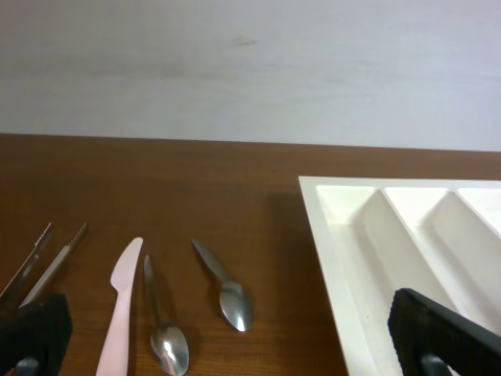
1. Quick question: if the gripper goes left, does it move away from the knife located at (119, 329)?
Nope
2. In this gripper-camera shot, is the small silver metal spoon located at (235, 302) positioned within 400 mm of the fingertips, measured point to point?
Yep
